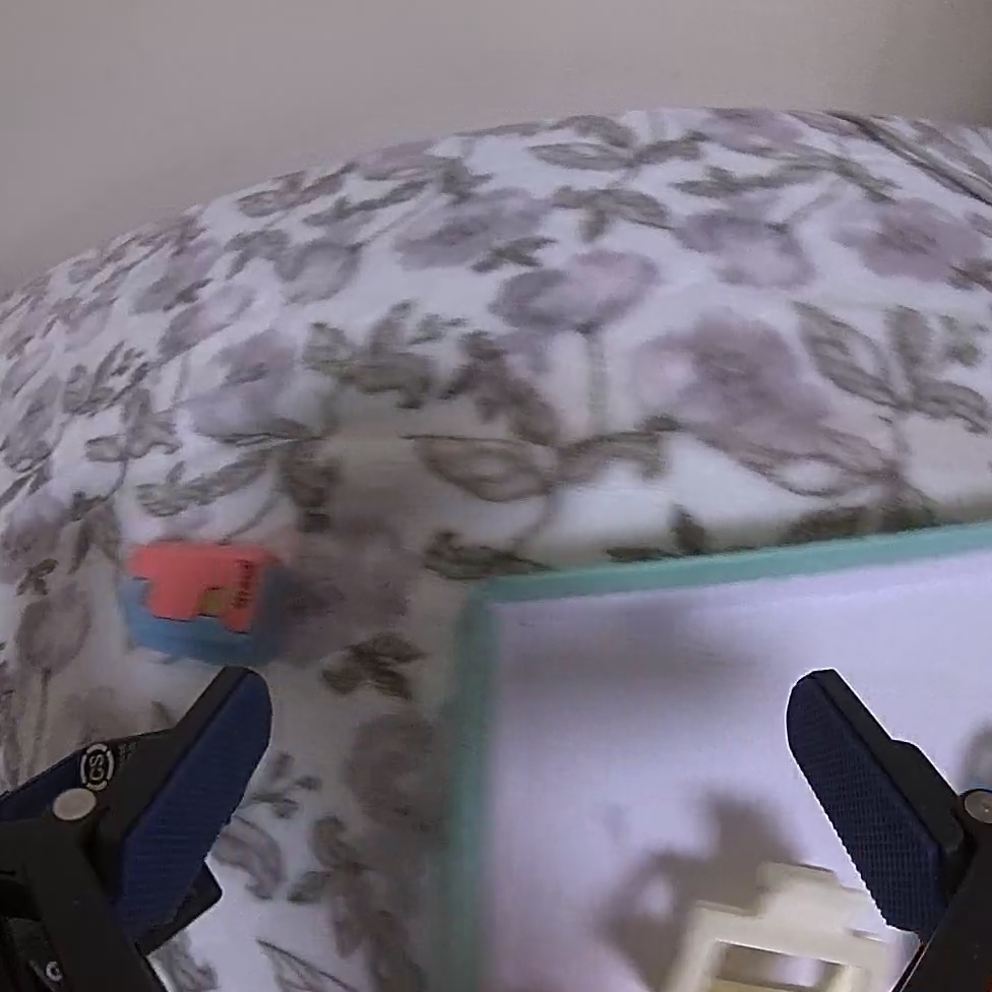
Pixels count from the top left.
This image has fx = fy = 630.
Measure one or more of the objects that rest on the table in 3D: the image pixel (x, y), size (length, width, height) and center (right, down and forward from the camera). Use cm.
- blue and red toy: [219, 604]; [7.5, 4.1, 2.0]; [-10.9, 4.1, 21.2] cm

